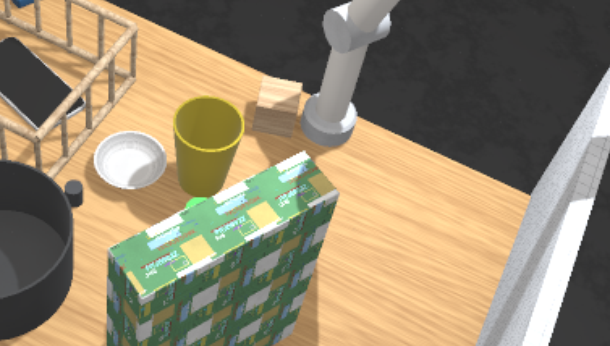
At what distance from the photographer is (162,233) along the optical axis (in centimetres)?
78.3

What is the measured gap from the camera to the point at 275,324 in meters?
0.998

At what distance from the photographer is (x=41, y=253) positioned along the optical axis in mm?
1060

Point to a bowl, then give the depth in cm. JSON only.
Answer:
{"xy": [130, 159], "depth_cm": 115.4}

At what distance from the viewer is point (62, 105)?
1057 mm

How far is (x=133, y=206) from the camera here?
112.1 centimetres

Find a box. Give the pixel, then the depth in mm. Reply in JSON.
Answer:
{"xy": [212, 285], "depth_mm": 814}

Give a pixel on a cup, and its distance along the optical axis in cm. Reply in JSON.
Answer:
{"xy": [206, 131], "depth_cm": 113.6}

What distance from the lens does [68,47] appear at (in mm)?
1233

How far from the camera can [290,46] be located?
2297mm

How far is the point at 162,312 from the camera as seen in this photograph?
2.595 ft
